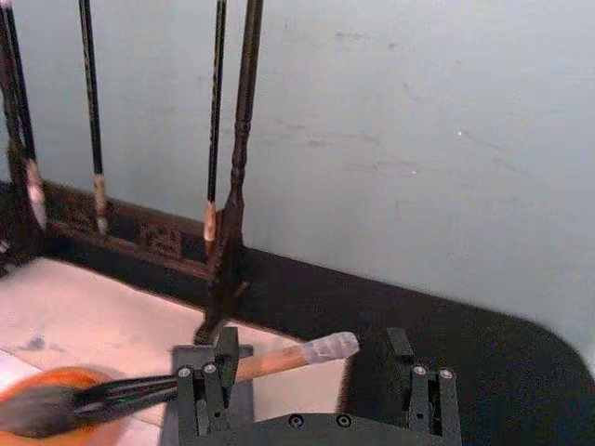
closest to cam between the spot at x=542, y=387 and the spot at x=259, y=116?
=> the spot at x=542, y=387
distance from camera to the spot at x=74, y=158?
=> 56.8 centimeters
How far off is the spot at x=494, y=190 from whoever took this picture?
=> 41.4 centimeters
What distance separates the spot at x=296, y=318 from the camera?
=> 40.4 centimeters
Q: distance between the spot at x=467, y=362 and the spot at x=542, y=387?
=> 7.1 centimeters
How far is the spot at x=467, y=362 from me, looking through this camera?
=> 37.6 centimeters
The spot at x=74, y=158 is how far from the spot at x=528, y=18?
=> 61.6 centimeters
